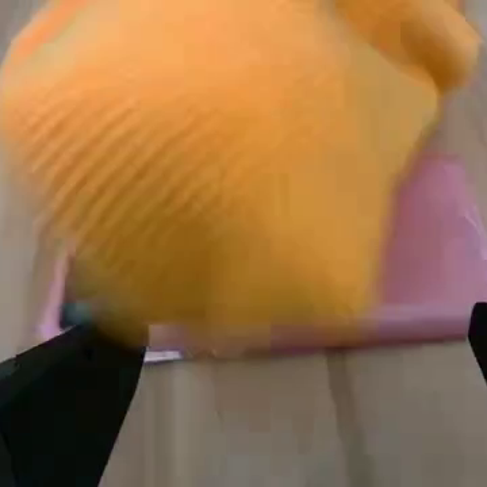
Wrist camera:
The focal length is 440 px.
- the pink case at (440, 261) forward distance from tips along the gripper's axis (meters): 0.045
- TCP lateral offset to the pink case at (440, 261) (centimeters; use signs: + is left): -4.8
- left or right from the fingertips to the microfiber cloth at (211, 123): left
